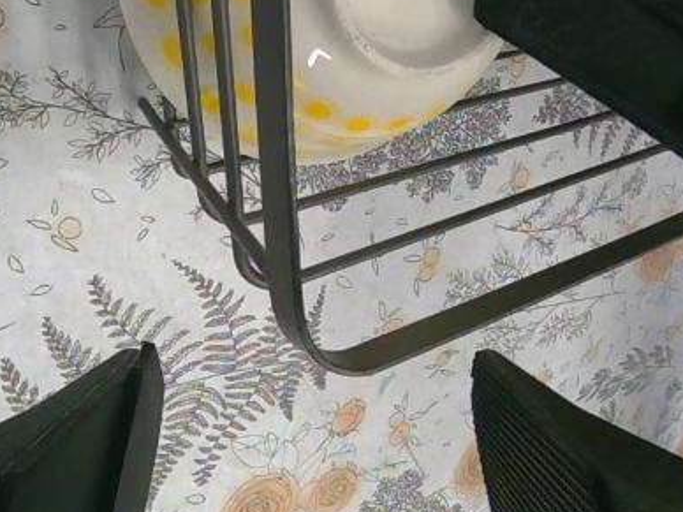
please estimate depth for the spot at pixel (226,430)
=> 11.8 inches
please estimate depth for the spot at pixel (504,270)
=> 14.8 inches
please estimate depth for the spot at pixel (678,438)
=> 22.8 inches
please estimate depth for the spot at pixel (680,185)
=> 17.7 inches
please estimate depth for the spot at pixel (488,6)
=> 7.0 inches
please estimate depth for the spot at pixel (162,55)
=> 7.6 inches
